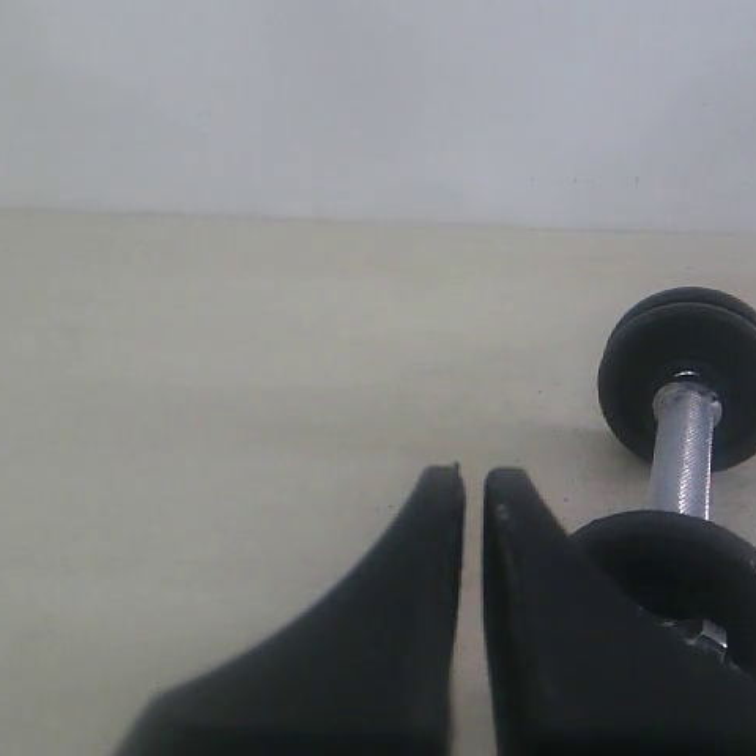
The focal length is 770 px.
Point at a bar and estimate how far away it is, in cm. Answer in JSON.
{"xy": [689, 457], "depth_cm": 32.9}
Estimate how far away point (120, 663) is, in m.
0.30
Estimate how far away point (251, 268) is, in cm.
59.5
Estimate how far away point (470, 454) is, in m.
0.41
